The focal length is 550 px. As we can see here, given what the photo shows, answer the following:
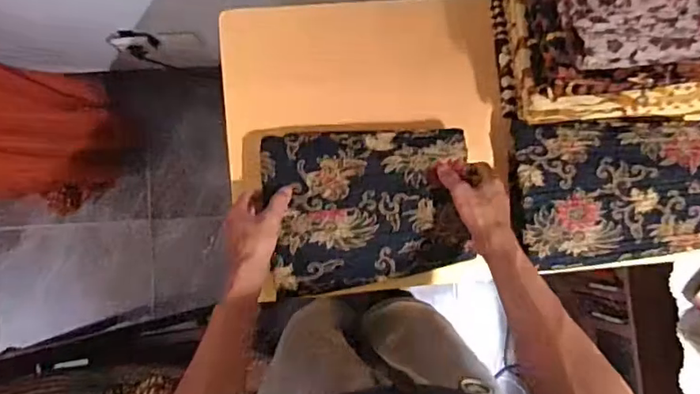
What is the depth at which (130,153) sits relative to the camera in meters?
1.379

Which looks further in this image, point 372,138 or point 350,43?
point 350,43

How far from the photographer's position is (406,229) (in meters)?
0.678

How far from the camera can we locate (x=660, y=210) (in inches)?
27.40

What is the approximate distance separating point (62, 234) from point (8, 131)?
0.278 meters

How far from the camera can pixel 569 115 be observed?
674 mm

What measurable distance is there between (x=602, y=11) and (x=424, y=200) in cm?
28.5

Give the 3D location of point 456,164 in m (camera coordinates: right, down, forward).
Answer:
(0.135, -0.041, 0.692)

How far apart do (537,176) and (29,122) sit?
1176 millimetres

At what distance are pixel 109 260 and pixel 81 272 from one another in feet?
0.262

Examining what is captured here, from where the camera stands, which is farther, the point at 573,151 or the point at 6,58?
the point at 6,58

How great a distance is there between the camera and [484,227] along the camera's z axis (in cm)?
59.4

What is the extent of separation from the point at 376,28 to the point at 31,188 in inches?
40.92

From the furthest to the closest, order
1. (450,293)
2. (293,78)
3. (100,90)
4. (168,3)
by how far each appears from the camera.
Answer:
(450,293) → (100,90) → (168,3) → (293,78)

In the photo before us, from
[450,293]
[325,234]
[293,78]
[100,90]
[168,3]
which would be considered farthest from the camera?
[450,293]

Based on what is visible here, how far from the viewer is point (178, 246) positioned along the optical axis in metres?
1.391

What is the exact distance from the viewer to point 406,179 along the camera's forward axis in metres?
0.685

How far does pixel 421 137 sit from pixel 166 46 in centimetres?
73.3

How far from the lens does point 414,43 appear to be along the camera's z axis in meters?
0.790

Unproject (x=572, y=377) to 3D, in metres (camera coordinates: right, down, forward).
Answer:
(0.185, 0.150, 0.454)

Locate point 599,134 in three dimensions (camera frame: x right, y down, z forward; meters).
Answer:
(0.323, -0.081, 0.707)

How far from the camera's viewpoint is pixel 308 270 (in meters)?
0.668

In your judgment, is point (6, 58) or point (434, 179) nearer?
point (434, 179)
